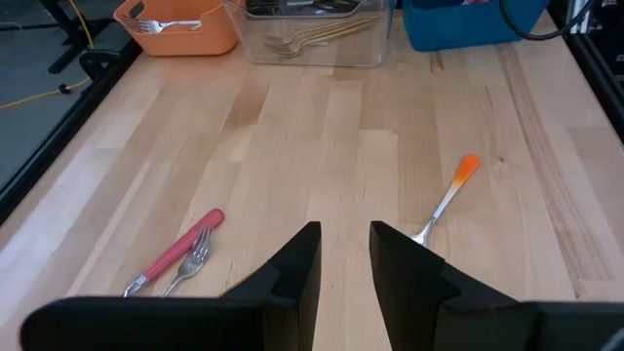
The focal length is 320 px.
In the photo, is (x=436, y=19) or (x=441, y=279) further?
(x=436, y=19)

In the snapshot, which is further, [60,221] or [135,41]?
[135,41]

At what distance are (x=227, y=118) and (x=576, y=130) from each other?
432 mm

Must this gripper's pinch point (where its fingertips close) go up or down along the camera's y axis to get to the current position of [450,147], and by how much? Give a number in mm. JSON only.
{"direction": "up", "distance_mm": 55}

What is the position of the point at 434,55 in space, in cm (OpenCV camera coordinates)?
(17.8, -18.4, 46.8)

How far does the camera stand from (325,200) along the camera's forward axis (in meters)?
0.34

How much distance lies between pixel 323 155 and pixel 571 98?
312 mm

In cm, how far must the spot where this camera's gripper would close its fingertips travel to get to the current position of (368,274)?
19.7

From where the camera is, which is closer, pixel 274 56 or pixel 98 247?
pixel 98 247

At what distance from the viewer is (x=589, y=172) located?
1.047ft

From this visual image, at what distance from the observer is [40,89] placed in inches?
89.54

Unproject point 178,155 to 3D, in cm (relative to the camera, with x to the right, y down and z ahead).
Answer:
(-18.0, -3.0, 41.7)

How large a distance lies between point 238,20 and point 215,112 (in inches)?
5.60

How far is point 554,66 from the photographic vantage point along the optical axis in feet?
1.37

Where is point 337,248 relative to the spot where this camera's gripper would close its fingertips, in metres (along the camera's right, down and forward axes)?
(0.012, 0.049, 0.199)

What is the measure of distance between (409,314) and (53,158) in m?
0.55

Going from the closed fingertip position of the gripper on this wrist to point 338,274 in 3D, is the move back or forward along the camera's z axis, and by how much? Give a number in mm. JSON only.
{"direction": "forward", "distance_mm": 184}

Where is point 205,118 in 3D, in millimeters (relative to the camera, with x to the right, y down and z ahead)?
(-158, -87, 456)

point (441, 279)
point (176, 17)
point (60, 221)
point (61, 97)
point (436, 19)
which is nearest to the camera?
point (441, 279)

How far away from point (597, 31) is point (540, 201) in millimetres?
324

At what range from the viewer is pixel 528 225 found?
295 mm

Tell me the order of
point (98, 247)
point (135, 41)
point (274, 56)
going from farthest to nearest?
point (135, 41)
point (274, 56)
point (98, 247)

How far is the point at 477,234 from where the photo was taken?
29.7 cm

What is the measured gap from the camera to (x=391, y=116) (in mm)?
405

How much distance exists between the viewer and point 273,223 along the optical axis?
33.6 centimetres

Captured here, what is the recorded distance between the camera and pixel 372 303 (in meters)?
0.27

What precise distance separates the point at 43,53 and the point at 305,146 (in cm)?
331.9
